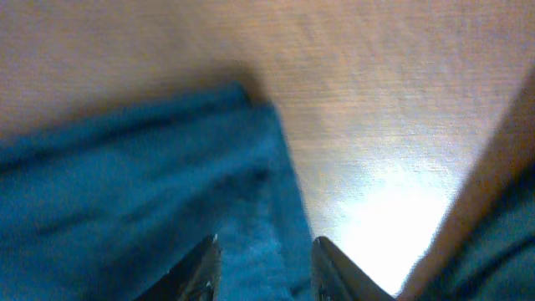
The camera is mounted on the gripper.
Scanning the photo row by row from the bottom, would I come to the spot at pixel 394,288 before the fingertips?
yep
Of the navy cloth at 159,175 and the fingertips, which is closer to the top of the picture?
the navy cloth at 159,175
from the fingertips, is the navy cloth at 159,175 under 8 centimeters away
nope
